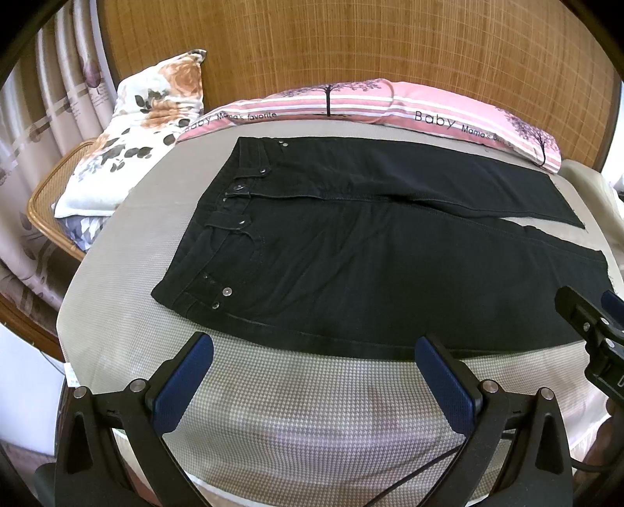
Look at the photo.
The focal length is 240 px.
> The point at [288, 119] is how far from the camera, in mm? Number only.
492
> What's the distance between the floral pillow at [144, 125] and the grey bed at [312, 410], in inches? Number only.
33.1
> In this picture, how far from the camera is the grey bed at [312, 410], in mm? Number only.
168
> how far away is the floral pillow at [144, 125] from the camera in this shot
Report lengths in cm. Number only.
52.0
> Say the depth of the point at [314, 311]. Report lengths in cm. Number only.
21.5
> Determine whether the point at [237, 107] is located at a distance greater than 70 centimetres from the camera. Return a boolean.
False
